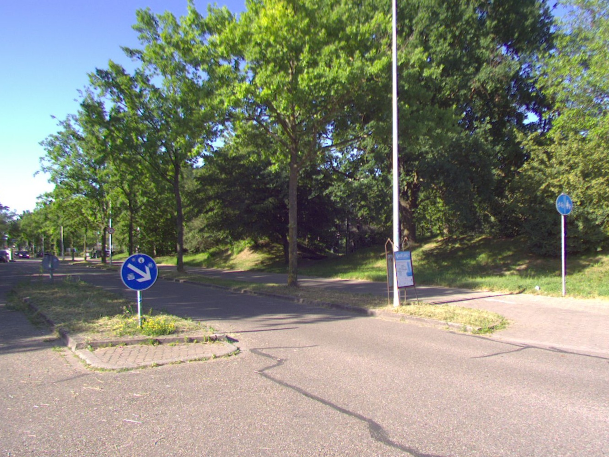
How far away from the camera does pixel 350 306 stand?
38.6 feet

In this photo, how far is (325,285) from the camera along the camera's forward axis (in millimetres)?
17513

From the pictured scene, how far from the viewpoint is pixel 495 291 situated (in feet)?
44.5

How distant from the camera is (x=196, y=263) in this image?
125ft

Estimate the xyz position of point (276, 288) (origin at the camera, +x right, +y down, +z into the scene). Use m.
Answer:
(-0.95, 2.01, 15.73)

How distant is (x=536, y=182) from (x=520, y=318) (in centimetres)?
1205

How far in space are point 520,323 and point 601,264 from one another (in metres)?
11.3

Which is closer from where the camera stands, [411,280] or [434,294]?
[411,280]

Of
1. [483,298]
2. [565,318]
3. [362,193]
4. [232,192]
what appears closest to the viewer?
[565,318]

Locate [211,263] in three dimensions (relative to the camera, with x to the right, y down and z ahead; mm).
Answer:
(-7385, 2729, 36449)

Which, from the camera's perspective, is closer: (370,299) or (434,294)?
(370,299)

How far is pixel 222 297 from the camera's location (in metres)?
14.4

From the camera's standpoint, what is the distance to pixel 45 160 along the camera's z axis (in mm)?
47014

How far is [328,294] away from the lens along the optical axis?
1364 centimetres

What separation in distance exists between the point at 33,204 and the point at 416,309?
163ft

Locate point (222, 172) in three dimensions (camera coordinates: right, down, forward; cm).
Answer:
(-541, -357, 3060)

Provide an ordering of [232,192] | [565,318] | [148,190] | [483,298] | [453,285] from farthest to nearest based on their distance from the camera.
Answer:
[148,190], [232,192], [453,285], [483,298], [565,318]

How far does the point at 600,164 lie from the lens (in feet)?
62.7

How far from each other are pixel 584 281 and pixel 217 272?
67.4 ft

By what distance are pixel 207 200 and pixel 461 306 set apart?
21214 mm

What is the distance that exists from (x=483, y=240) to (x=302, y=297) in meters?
14.0

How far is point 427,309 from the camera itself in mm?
9974
